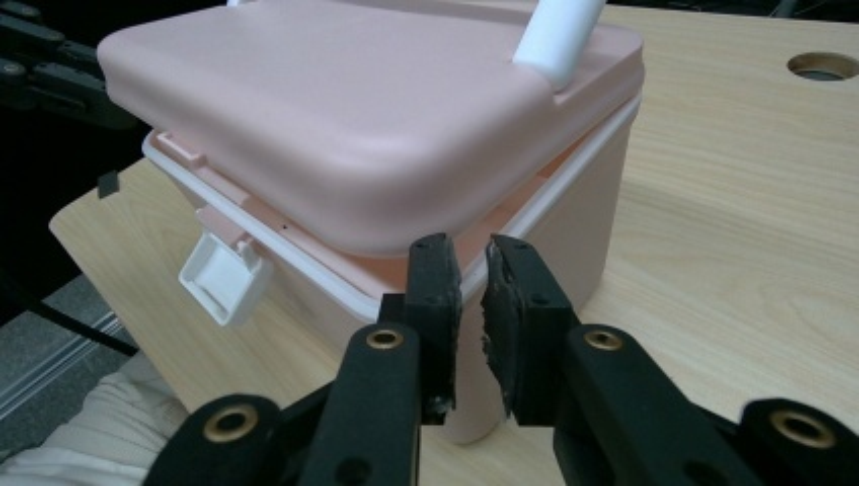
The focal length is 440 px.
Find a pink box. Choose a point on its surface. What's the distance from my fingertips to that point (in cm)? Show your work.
Where the fingertips would meet: at (463, 268), depth ≈ 11.2 cm
Pink box: at (355, 134), depth ≈ 9.5 cm
Ahead = object depth - fingertip depth = 9.5 - 11.2 = -1.7 cm
Right of the fingertips ≈ -2.5 cm
Down from the fingertips ≈ -3.0 cm
Distance = sqrt(ahead^2 + right^2 + down^2) = sqrt((-1.7)^2 + (-2.5)^2 + (-3.0)^2) = 4.3 cm
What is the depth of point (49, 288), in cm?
109.9
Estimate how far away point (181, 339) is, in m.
0.304
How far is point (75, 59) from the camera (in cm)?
23.1
